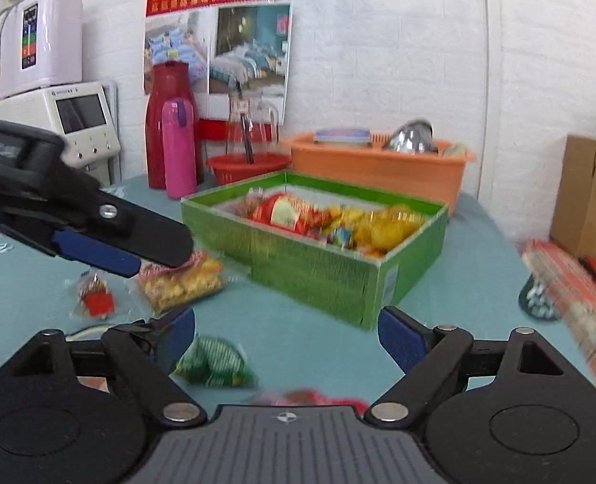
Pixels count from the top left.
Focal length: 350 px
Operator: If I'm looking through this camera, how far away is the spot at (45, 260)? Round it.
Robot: Its depth is about 41 cm.
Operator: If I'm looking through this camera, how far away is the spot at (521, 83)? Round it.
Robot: Its depth is about 60 cm.
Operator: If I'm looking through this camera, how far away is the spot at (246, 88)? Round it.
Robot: Its depth is about 74 cm.
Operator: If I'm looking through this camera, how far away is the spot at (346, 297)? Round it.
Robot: Its depth is about 30 cm.
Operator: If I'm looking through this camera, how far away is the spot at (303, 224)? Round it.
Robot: Its depth is about 36 cm.
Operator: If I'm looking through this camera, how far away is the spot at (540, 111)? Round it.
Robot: Its depth is about 61 cm.
